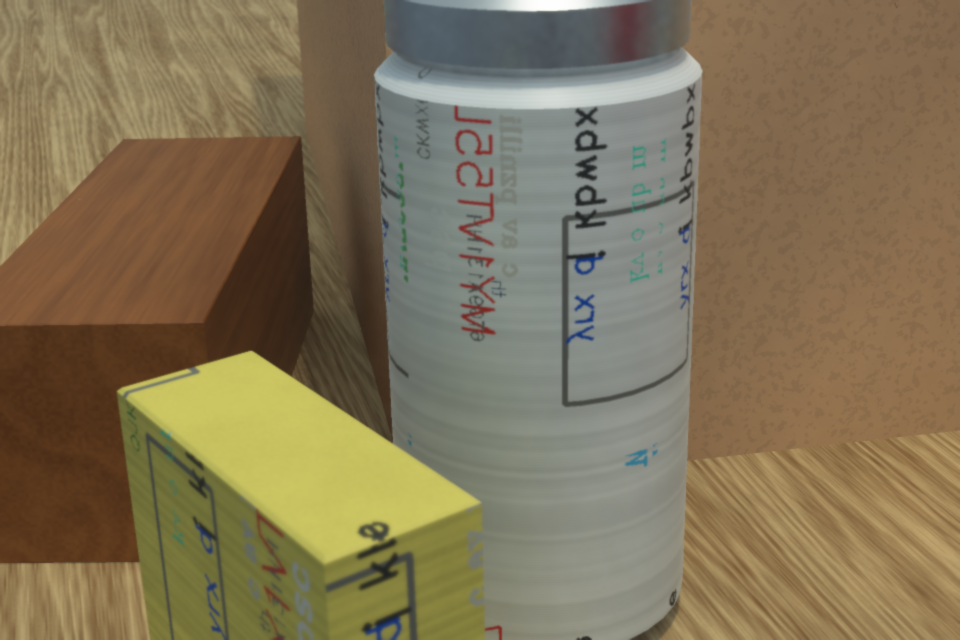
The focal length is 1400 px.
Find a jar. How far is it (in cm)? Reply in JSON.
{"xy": [546, 291], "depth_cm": 27.8}
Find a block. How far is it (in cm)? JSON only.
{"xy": [135, 312], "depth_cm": 34.2}
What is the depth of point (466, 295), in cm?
28.2
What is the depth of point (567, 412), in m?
0.289
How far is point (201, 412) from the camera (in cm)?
24.7
